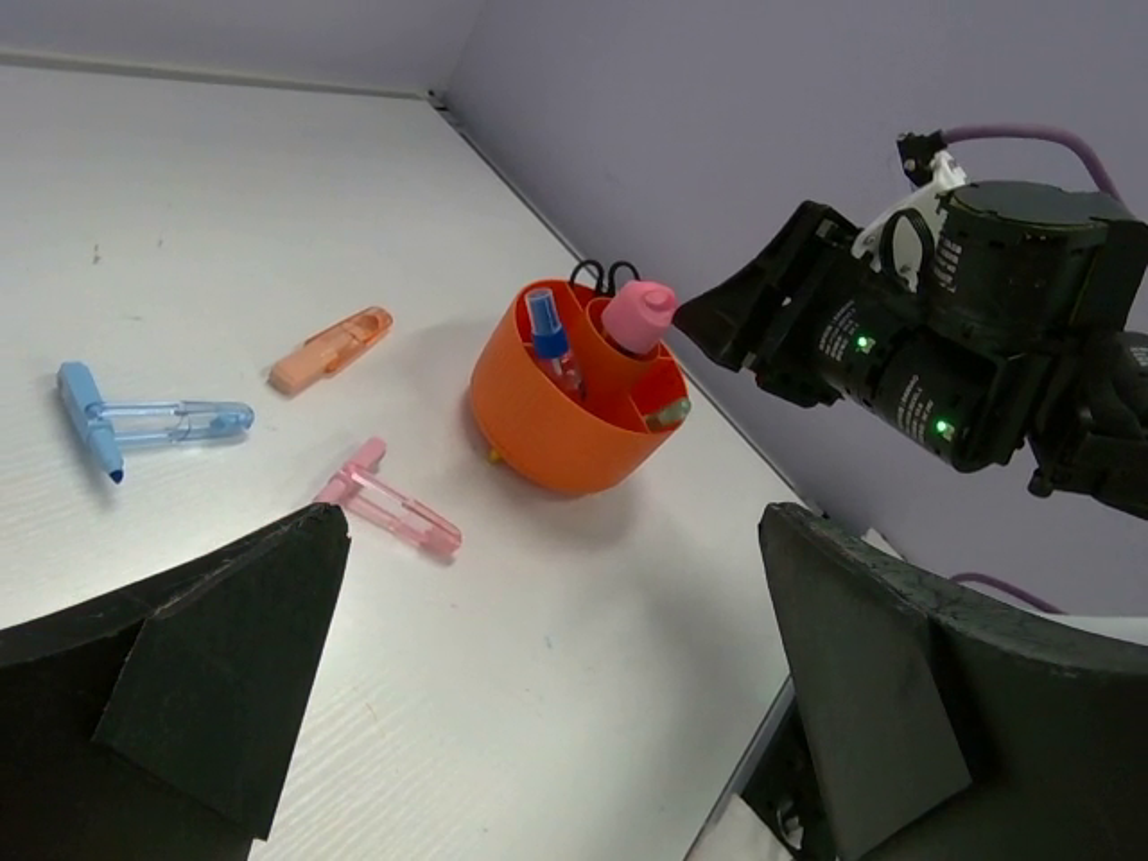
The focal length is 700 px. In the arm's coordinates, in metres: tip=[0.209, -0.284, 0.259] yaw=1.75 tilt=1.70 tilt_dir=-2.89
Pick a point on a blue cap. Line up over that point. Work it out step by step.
Blue cap: pixel (551, 345)
Spot straight below the gripper: (269, 850)
Gap right in the picture ≈ 0.062 m
Gap up in the picture ≈ 0.264 m
Picture right, in the arm's axes = (cos(yaw), sin(yaw)) = (cos(1.75), sin(1.75)) = (-0.178, 0.984)
Picture up, in the arm's axes = (-sin(yaw), cos(yaw)) = (-0.984, -0.178)
Move = gap right × picture right + gap up × picture up = 0.062 × (-0.178, 0.984) + 0.264 × (-0.984, -0.178) = (-0.271, 0.014) m
Goal = tip + move = (0.209, -0.284) + (-0.271, 0.014) = (-0.062, -0.270) m
Length of the move = √((-0.271)² + 0.014²) = 0.271 m
Lined up already (within 0.02 m)? 0.271 ≥ 0.02, so no
